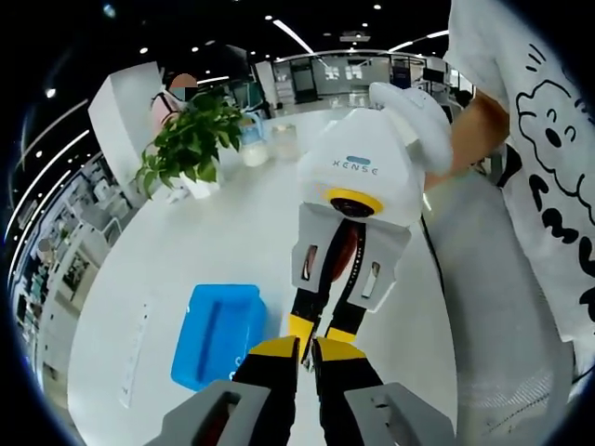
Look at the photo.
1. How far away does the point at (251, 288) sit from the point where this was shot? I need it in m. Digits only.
0.275
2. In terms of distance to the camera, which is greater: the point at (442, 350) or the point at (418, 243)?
point at (418, 243)
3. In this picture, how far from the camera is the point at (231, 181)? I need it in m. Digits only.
0.645
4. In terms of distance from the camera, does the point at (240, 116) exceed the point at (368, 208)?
Yes
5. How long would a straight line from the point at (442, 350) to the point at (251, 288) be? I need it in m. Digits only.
0.299
